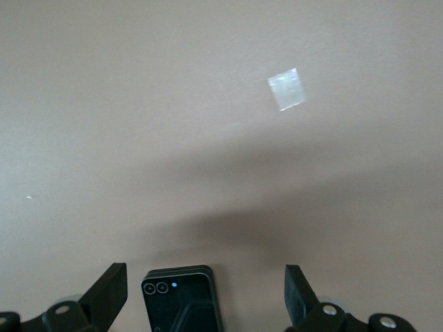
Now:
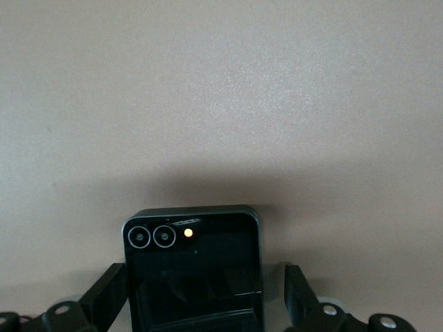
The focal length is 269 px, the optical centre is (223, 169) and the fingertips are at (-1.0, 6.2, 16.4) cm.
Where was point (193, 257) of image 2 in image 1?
[178, 297]
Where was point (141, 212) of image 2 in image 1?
[149, 273]
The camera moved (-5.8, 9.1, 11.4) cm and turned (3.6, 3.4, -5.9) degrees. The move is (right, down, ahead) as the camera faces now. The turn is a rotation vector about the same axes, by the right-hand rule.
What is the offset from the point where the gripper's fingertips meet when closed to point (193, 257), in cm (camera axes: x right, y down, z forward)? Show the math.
Match in image 1: (178, 297)
Lens distortion: small
Corrected for the turn = (178, 297) rotated by (-3.6, -3.4, 5.9) degrees = (145, 314)
Disparity in y = 314 − 257 = 57 px
Pixels from centre = 314 − 169 = 145 px
Depth = (focal length × move down − pixels from centre × move ahead) / disparity = (269 × 9.1 − 145 × 11.4) / 57 = (2447.9 − 1653) / 57 = 794.9 / 57 = 13.9 cm
Right of the camera = (x − centre x) × depth / focal length = (193 − 223) × 13.9 / 269 = -1.6 cm
Down from the camera = (y − centre y) × depth / focal length = (257 − 169) × 13.9 / 269 = 4.5 cm
Offset = (right, down, depth) − fingertips = (-1.6, 4.5, 13.9) − (-1.0, 6.2, 16.4) = (-0.6, -1.7, -2.5) cm
Would the fingertips close on that exact spot? maybe
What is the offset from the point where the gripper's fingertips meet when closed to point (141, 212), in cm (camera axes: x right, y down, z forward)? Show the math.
Match in image 1: (149, 273)
Lens distortion: small
Corrected for the turn = (149, 273) rotated by (-3.6, -3.4, 5.9) degrees = (118, 286)
Disparity in y = 286 − 212 = 74 px
Pixels from centre = 286 − 169 = 117 px
Depth = (focal length × move down − pixels from centre × move ahead) / disparity = (269 × 9.1 − 117 × 11.4) / 74 = (2447.9 − 1333.8) / 74 = 1114.1 / 74 = 15.1 cm
Right of the camera = (x − centre x) × depth / focal length = (141 − 223) × 15.1 / 269 = -4.6 cm
Down from the camera = (y − centre y) × depth / focal length = (212 − 169) × 15.1 / 269 = 2.4 cm
Offset = (right, down, depth) − fingertips = (-4.6, 2.4, 15.1) − (-1.0, 6.2, 16.4) = (-3.6, -3.8, -1.3) cm
Would the fingertips close on that exact spot? no
